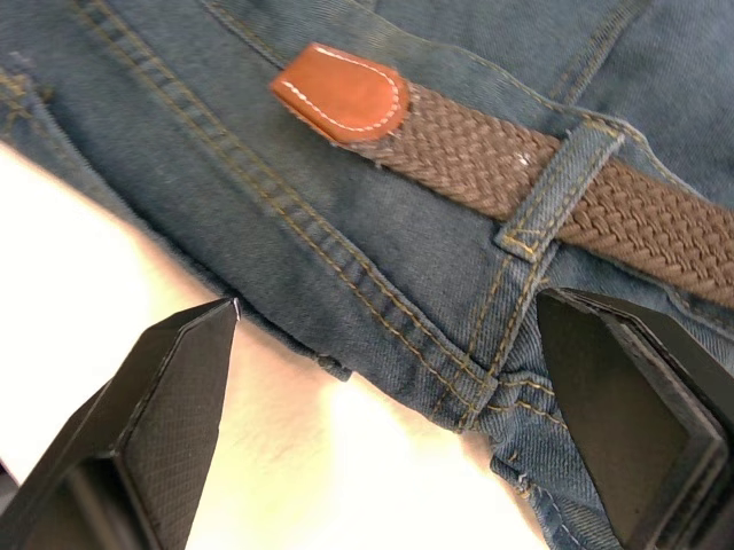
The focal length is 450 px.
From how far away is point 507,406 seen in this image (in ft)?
0.363

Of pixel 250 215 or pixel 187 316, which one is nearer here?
pixel 187 316

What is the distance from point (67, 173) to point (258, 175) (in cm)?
5.5

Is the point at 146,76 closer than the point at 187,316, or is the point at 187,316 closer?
the point at 187,316

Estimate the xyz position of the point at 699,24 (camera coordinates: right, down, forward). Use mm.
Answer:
(107, -78, 141)

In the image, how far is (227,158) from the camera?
0.409 feet

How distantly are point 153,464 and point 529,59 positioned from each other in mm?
145

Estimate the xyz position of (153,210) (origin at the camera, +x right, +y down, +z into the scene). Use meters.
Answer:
(-0.060, -0.017, 0.126)

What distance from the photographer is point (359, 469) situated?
0.445ft

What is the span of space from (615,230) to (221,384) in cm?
10.3

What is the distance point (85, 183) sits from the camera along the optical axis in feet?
0.412

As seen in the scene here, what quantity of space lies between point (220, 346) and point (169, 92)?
8.0 centimetres

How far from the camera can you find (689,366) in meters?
0.062

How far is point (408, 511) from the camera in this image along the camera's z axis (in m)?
0.134

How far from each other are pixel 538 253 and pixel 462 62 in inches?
2.63

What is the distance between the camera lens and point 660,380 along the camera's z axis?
62 mm

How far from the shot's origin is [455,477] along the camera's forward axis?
5.29 inches

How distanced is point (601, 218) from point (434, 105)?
0.054m

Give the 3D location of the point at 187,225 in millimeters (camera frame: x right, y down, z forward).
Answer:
(-50, -12, 125)

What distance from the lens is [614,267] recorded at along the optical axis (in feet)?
0.398
